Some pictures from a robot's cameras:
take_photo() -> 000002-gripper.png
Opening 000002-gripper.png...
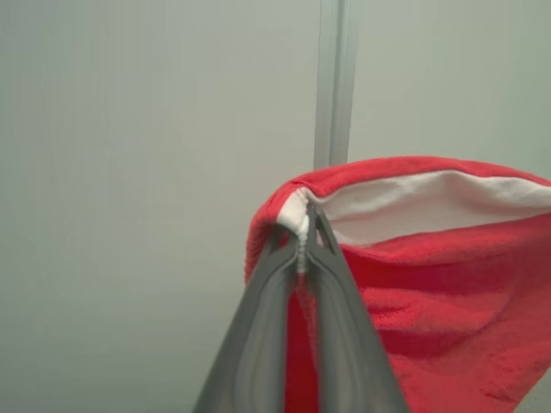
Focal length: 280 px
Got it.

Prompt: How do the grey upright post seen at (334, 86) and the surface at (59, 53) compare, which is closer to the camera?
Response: the surface at (59, 53)

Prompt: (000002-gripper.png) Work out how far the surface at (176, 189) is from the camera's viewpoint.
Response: 45.9 cm

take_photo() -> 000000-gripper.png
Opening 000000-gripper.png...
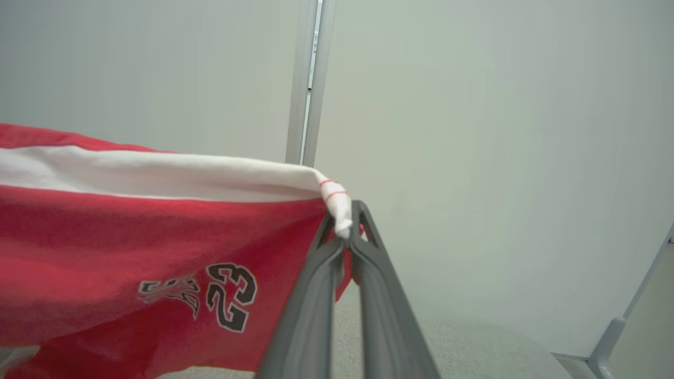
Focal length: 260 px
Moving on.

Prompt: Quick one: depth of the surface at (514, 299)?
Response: 73.2 cm

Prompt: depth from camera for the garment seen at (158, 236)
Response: 11.3 cm

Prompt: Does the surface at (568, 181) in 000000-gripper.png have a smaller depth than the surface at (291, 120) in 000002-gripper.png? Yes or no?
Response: no

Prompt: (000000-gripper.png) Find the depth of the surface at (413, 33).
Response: 58.6 cm

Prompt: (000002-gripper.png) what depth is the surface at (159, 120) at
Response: 42.6 cm

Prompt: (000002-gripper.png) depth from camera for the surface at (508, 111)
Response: 56.2 cm

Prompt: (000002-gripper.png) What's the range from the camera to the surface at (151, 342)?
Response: 52.4 cm

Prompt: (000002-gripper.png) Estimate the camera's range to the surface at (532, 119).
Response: 58.1 cm

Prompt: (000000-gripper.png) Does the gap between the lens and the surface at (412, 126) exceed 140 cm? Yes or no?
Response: no

